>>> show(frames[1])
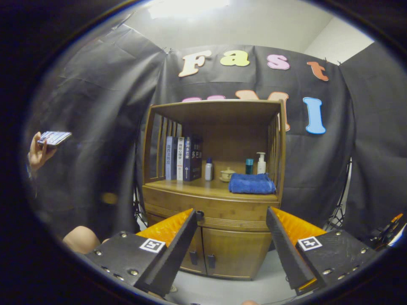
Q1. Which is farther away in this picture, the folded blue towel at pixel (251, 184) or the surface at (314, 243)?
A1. Of the folded blue towel at pixel (251, 184) and the surface at (314, 243), the more distant from the viewpoint is the folded blue towel at pixel (251, 184).

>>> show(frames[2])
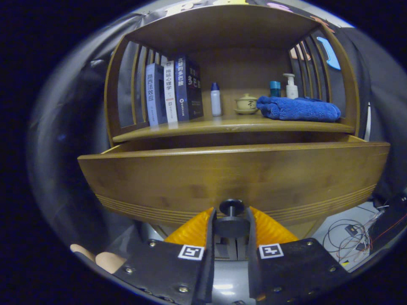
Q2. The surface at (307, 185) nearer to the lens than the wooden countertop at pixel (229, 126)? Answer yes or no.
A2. Yes

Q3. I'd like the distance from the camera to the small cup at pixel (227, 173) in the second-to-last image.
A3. From the lens, the small cup at pixel (227, 173) in the second-to-last image is about 68.9 cm away.

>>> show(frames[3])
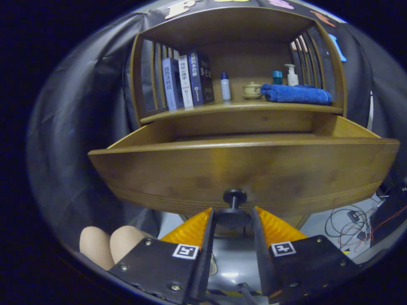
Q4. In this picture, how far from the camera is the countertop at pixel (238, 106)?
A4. From where the picture was taken, the countertop at pixel (238, 106) is about 28.0 cm away.

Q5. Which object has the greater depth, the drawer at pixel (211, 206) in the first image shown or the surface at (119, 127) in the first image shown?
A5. Between the drawer at pixel (211, 206) in the first image shown and the surface at (119, 127) in the first image shown, the greater distance from the camera belongs to the surface at (119, 127) in the first image shown.

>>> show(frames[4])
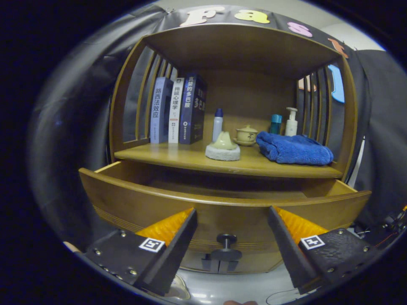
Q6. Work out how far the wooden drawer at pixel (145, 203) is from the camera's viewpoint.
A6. The distance between the lens and the wooden drawer at pixel (145, 203) is 15.9 cm.

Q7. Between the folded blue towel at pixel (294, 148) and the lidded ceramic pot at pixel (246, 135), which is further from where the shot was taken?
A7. Depth comparison of the lidded ceramic pot at pixel (246, 135) and the folded blue towel at pixel (294, 148): the farther is the lidded ceramic pot.

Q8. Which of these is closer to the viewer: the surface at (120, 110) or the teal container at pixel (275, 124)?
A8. Out of the surface at (120, 110) and the teal container at pixel (275, 124), closest to the camera is the surface at (120, 110).

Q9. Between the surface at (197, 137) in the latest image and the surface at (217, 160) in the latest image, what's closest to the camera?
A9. Looking at the surface at (197, 137) in the latest image and the surface at (217, 160) in the latest image, the camera sits closer to the surface at (217, 160) in the latest image.

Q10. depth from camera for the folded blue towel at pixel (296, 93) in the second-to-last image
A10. The camera is separated from the folded blue towel at pixel (296, 93) in the second-to-last image by 25.3 cm.

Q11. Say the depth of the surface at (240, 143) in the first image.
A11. The surface at (240, 143) in the first image is at a depth of 80.0 cm.

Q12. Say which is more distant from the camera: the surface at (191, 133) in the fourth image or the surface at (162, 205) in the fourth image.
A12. Depth comparison of the surface at (191, 133) in the fourth image and the surface at (162, 205) in the fourth image: the farther is the surface at (191, 133) in the fourth image.

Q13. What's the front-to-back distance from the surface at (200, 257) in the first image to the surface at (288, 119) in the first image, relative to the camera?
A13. The camera's distance to the surface at (288, 119) in the first image is greater than its distance to the surface at (200, 257) in the first image by 27.9 cm.

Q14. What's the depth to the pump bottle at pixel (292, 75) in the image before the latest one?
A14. The camera sees the pump bottle at pixel (292, 75) in the image before the latest one at a depth of 38.7 cm.

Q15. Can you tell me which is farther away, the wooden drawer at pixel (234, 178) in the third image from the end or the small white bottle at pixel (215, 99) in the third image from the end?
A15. For the wooden drawer at pixel (234, 178) in the third image from the end versus the small white bottle at pixel (215, 99) in the third image from the end, the deeper object is the small white bottle.

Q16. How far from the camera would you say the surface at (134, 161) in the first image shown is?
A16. The surface at (134, 161) in the first image shown appears at a camera distance of 92.9 cm.

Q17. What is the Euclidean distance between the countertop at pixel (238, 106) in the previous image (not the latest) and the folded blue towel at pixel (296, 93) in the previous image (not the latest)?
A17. Between the countertop at pixel (238, 106) in the previous image (not the latest) and the folded blue towel at pixel (296, 93) in the previous image (not the latest), the distance is 15.7 cm.

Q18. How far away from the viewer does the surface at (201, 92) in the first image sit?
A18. The camera sees the surface at (201, 92) in the first image at a depth of 95.1 cm.

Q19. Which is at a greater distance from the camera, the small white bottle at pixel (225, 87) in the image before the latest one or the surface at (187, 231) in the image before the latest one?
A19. Between the small white bottle at pixel (225, 87) in the image before the latest one and the surface at (187, 231) in the image before the latest one, the one lying at greater depth is the small white bottle at pixel (225, 87) in the image before the latest one.

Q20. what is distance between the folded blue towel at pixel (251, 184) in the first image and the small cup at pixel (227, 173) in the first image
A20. The vector from the folded blue towel at pixel (251, 184) in the first image to the small cup at pixel (227, 173) in the first image has a length of 22.7 cm.

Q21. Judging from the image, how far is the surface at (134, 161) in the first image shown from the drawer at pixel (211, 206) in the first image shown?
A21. The distance of the surface at (134, 161) in the first image shown from the drawer at pixel (211, 206) in the first image shown is about 73.3 cm.

